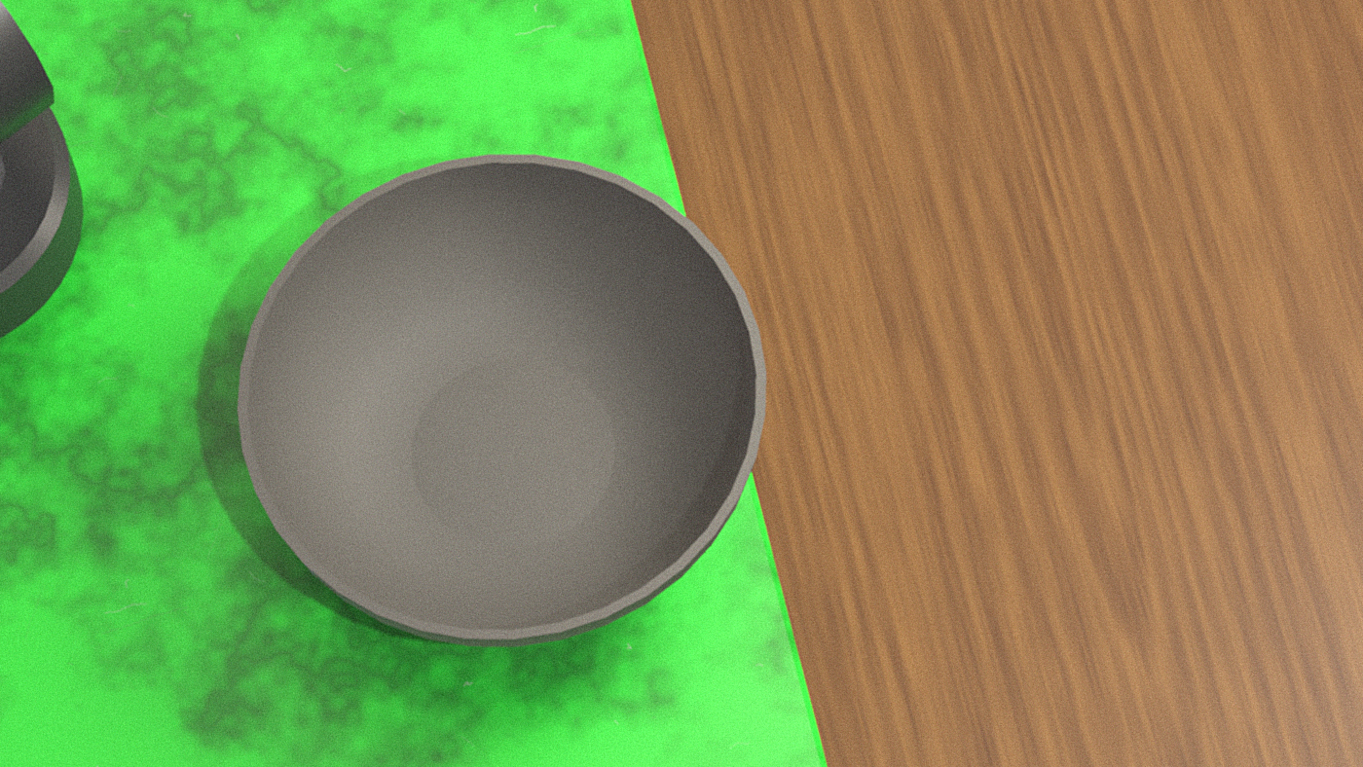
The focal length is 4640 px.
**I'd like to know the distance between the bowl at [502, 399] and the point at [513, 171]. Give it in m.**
about 0.07m

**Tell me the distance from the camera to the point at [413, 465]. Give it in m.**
about 1.45m

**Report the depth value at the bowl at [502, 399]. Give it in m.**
about 1.46m

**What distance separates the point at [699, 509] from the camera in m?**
about 1.42m

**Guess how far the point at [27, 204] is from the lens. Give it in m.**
about 1.45m

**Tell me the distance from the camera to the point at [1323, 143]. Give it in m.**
about 2.45m

